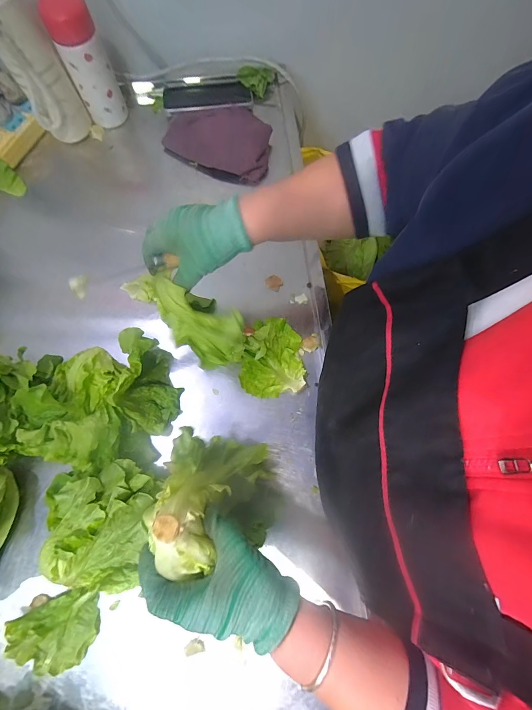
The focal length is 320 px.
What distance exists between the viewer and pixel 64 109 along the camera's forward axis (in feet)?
1.772

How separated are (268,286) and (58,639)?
53.0 centimetres

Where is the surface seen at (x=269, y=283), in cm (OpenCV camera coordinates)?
(0.6, -11.2, 52.1)

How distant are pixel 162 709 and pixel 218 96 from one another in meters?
0.968

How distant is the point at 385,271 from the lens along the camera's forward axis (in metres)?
0.234

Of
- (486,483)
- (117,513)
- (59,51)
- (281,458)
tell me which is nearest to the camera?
(486,483)

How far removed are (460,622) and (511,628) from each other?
0.092 ft

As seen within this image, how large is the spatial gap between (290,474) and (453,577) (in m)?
0.263

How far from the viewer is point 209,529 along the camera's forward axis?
10.74 inches

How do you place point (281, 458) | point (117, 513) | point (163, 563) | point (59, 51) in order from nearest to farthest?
point (163, 563) < point (117, 513) < point (281, 458) < point (59, 51)

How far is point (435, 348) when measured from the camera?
207 millimetres

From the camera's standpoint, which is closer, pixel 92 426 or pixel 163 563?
pixel 163 563

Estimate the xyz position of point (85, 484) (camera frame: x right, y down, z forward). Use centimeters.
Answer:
(-21.4, 15.5, 38.0)

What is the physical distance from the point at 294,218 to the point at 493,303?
21.4 cm

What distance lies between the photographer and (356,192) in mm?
338

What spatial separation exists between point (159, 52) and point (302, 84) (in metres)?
0.269

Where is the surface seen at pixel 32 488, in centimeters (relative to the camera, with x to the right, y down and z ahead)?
(-31.7, 18.3, 43.6)

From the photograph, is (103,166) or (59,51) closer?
(59,51)

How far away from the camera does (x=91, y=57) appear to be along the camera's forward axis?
19.77 inches

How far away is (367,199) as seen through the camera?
0.337m

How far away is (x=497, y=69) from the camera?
0.665 m

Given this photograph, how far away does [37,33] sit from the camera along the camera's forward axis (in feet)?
1.535

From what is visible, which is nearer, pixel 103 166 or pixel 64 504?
pixel 64 504
